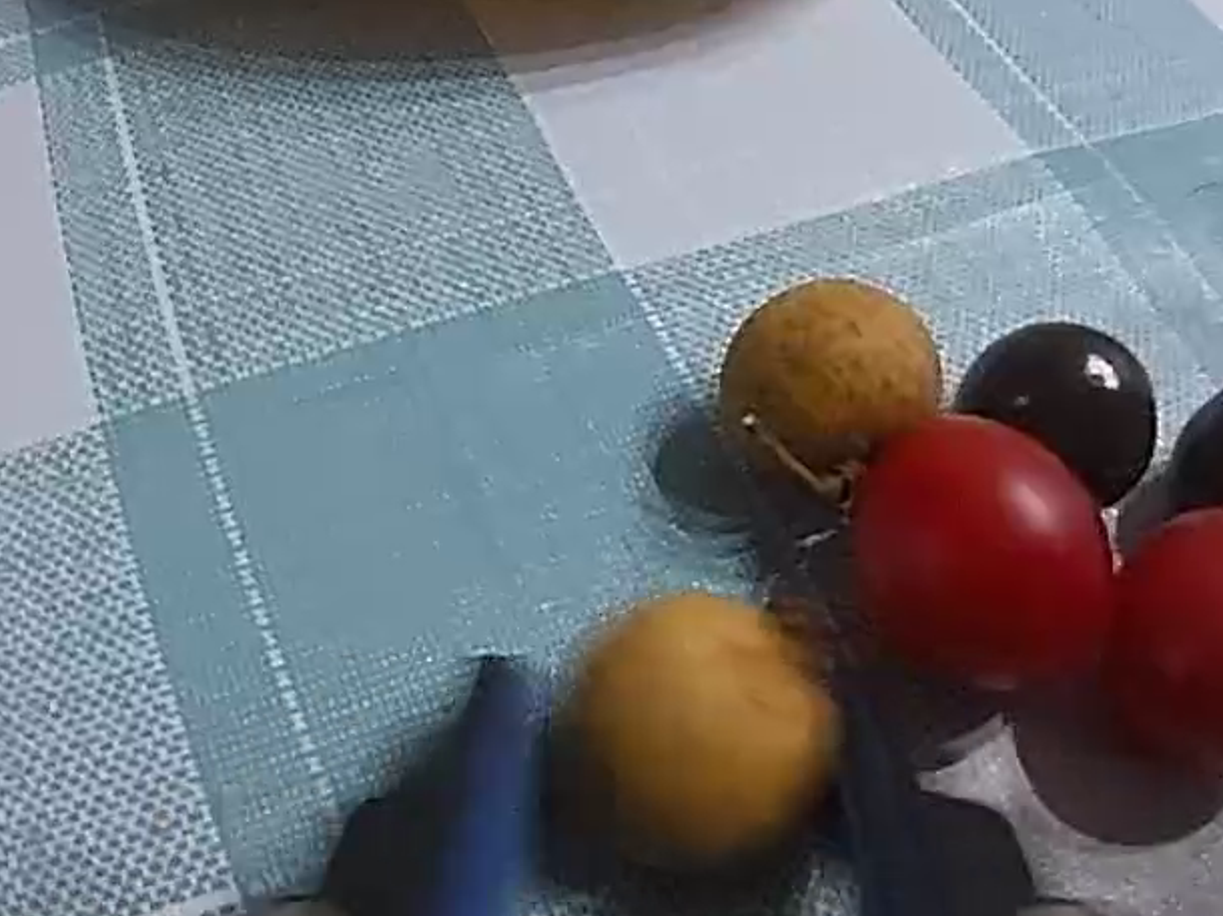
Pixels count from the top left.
Question: Which way sideways should the red tomato-like fruit at pixel [985, 556] move so that it sits halfway across the photo horizontally?
Answer: left

Question: Is the width of the red tomato-like fruit at pixel [985, 556] small enough for fingers that open to 0.01 m? Write 1 for yes and 0 for no.
Answer: 0

